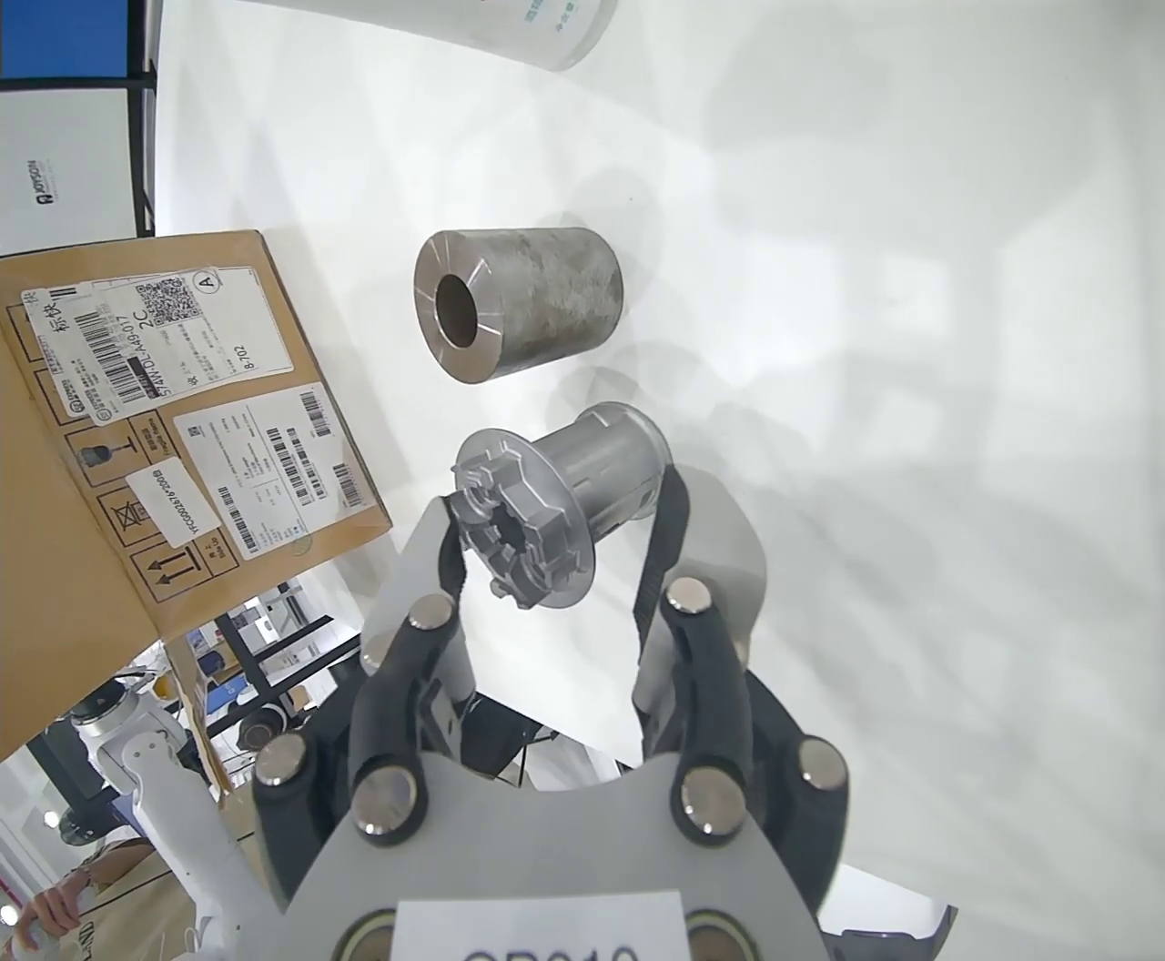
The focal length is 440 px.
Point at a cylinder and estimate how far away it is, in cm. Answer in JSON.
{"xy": [503, 301], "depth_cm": 10.3}
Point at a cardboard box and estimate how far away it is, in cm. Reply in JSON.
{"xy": [95, 581], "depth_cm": 22.1}
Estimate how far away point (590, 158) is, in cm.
12.1
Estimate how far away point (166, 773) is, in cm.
53.8
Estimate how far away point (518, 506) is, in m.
0.114
